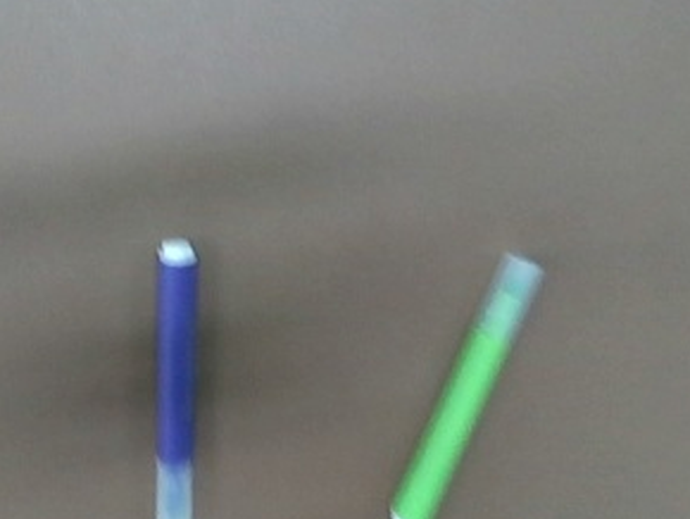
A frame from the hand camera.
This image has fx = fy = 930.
1. Say the depth of the spot at (400, 255). Give it in mm.
394 mm.
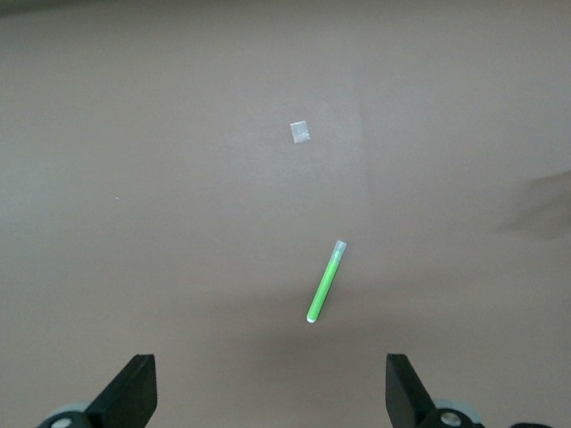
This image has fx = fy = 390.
2. Say the depth of the spot at (28, 254). Give it in mm.
627 mm.
